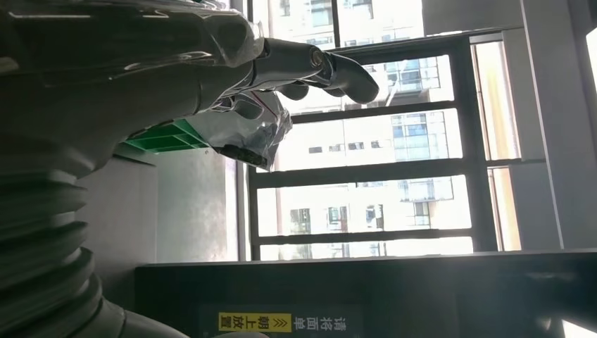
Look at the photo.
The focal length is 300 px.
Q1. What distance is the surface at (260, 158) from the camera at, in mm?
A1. 433 mm

